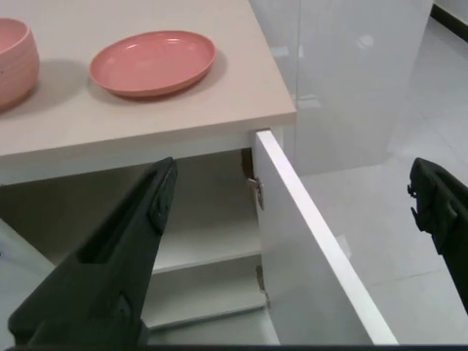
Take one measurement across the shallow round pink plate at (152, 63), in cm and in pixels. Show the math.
True span ≈ 16.4 cm
Opposite edges: (89, 71), (214, 57)
Span in the image = √((214 - 89)² + (71 - 57)²) = 126 px
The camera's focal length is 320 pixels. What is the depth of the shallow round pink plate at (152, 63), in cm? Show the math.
Depth = focal length · true span / span in the image = 320 · 16.4 / 126 = 41.7 cm
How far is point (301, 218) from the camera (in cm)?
29.9
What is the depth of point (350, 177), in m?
1.29
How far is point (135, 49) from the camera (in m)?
0.47
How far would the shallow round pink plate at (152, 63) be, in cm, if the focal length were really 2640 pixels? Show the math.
Depth = focal length · true span / span in the image = 2640 · 16.4 / 126 = 343.6 cm
